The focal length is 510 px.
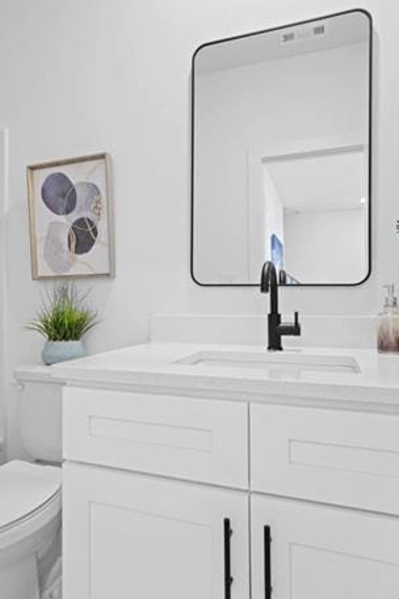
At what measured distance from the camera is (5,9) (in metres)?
2.13

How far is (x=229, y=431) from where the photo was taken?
3.42ft

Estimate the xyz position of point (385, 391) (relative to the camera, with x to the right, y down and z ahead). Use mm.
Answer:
(320, 160, 914)

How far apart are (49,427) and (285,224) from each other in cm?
108

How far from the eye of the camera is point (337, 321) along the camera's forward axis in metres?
1.58

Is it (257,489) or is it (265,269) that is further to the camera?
(265,269)

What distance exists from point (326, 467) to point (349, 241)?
81 cm

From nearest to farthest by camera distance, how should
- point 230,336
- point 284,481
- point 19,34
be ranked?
point 284,481
point 230,336
point 19,34

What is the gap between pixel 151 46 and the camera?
1.83 metres

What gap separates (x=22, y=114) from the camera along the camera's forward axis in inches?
82.3

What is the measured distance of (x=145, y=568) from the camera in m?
1.10

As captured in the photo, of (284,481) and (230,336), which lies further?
(230,336)

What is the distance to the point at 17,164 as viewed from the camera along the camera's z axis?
2106mm

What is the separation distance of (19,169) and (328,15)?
4.27ft

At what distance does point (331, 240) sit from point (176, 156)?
2.00ft

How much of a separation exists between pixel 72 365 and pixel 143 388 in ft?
0.63

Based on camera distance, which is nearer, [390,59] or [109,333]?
[390,59]

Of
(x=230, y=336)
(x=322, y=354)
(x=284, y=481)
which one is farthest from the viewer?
(x=230, y=336)

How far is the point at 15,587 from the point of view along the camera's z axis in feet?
4.79

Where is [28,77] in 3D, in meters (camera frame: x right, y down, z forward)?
(-0.72, -0.92, 2.07)

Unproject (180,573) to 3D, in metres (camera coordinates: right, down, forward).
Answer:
(-0.04, 0.58, 1.07)

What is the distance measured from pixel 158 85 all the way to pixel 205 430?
4.25 feet

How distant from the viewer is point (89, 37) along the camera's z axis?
195 centimetres
